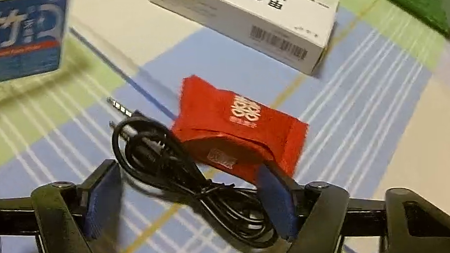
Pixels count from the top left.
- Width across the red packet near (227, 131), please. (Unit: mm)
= 35
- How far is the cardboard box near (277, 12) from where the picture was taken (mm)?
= 220
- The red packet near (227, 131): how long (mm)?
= 60
